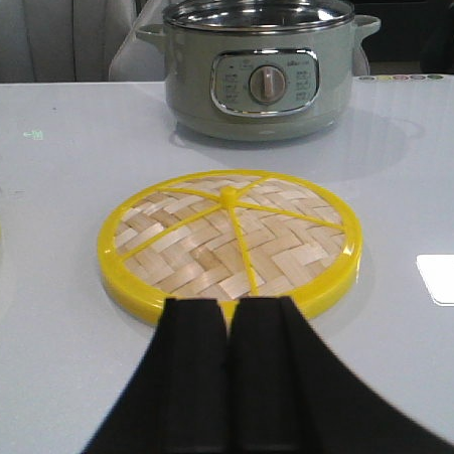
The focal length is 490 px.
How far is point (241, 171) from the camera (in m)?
0.515
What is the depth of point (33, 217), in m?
0.485
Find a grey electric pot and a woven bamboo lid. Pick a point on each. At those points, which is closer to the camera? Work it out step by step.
Grey electric pot: at (259, 56), depth ≈ 53.5 cm
Woven bamboo lid: at (233, 241), depth ≈ 37.8 cm
Compare the depths: 37.8 < 53.5
Closer: woven bamboo lid
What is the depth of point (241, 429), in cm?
7.7
